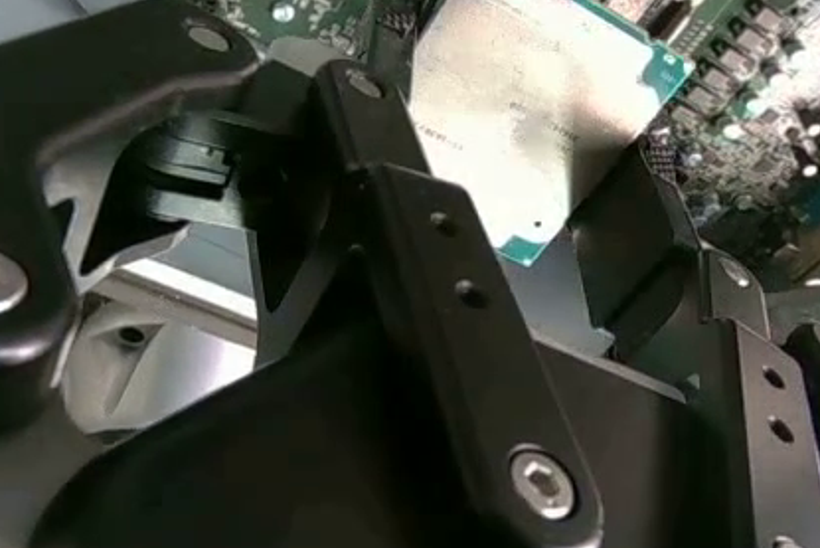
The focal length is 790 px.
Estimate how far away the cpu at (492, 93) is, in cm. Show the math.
Actual span ≈ 4.3 cm
Edges: (416, 47), (605, 163)
Span in pixels = √((605 − 416)² + (163 − 47)²) = 222 px
Depth = focal length × actual span / span in pixels = 790 × 4.3 / 222 = 15.3 cm
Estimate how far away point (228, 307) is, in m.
0.218
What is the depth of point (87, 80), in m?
0.086
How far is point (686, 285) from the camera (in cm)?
12.8
